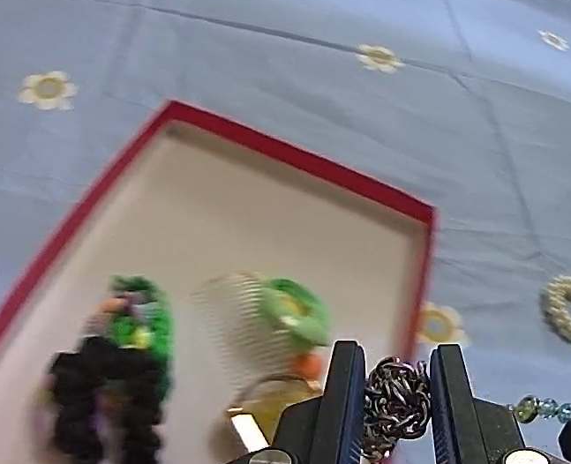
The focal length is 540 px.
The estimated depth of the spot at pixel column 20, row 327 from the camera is 28 cm.
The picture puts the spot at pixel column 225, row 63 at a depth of 47 cm.
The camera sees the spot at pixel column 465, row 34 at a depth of 62 cm.
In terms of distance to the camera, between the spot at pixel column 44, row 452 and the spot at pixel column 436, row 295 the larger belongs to the spot at pixel column 436, row 295.
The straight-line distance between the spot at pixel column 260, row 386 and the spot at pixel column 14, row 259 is 17 cm.
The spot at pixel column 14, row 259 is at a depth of 31 cm.
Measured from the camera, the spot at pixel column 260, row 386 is 29 cm away.
